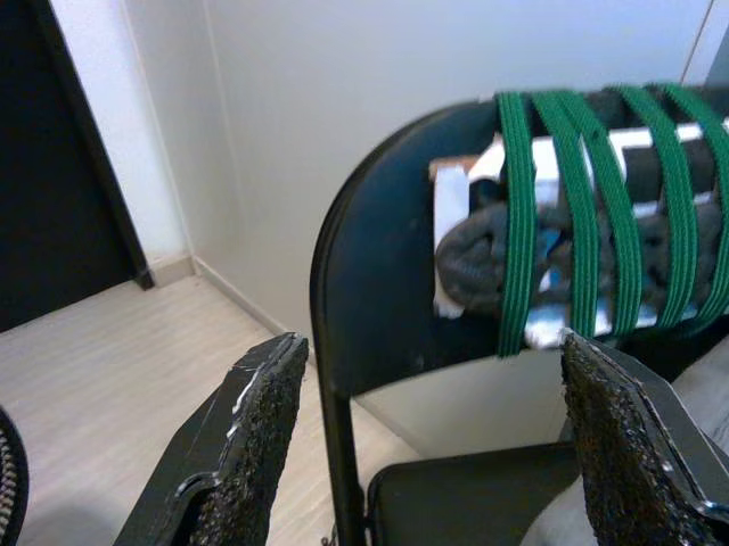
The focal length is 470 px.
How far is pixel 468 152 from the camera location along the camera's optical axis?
0.904ft

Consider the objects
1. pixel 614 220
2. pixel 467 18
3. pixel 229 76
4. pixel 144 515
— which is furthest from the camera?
pixel 229 76

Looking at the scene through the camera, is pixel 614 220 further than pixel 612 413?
Yes

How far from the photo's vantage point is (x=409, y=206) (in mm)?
278

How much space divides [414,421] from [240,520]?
2.537 ft

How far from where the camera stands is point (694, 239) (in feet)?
0.860

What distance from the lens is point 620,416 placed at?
3.05 inches

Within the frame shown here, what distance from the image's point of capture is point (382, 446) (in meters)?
0.869

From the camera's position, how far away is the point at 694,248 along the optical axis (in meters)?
0.263

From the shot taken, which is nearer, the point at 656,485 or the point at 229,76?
the point at 656,485

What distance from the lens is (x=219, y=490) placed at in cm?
6.5

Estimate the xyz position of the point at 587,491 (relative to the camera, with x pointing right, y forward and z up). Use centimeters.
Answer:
(4.3, 9.2, -4.4)

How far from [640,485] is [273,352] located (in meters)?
0.069

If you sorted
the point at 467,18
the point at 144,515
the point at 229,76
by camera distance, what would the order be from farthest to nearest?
the point at 229,76
the point at 467,18
the point at 144,515

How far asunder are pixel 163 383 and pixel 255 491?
1.023 metres

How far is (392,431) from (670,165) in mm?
732

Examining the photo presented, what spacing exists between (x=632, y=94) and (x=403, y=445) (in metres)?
0.728

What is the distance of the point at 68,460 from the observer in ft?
2.813

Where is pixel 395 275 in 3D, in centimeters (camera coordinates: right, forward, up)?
(1.6, 28.6, -0.3)

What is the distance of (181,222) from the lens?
1.236 metres

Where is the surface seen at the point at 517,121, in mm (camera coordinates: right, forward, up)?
(85, 266, 86)

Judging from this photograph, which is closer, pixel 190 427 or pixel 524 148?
pixel 190 427

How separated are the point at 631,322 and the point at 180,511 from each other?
0.283 m
